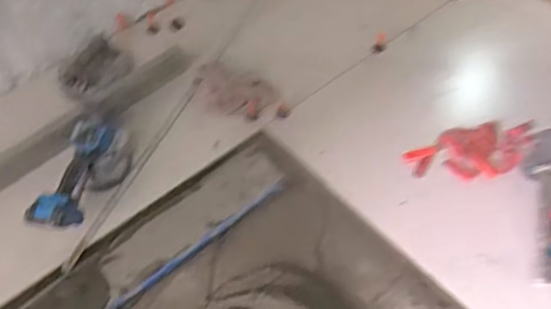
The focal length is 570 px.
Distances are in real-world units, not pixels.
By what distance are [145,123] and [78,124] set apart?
146 mm

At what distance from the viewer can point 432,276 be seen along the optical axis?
108.4 centimetres

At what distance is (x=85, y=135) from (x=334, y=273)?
1.866 feet

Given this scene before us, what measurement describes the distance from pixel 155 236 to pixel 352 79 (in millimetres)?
592

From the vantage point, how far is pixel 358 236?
1141mm

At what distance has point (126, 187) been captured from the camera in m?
1.213

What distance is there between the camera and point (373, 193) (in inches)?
47.49

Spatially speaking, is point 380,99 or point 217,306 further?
point 380,99

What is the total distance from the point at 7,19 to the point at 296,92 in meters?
0.661

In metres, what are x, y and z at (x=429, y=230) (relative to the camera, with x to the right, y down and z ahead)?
(0.311, 0.153, 1.144)

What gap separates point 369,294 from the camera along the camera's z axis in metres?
1.100

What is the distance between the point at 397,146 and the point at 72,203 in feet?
2.290

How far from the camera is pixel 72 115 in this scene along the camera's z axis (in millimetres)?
1227

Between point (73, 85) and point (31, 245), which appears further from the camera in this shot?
point (73, 85)

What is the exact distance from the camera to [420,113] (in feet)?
4.465

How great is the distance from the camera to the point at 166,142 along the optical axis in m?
1.261

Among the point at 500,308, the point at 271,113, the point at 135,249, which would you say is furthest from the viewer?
the point at 271,113

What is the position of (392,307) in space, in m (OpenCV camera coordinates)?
(0.224, 0.292, 1.082)

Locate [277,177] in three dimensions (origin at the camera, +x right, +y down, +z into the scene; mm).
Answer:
(5, 51, 1263)

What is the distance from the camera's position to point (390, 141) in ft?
4.194

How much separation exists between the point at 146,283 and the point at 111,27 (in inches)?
25.62

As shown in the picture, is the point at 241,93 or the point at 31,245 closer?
the point at 31,245

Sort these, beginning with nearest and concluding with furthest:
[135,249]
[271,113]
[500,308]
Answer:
[500,308] < [135,249] < [271,113]
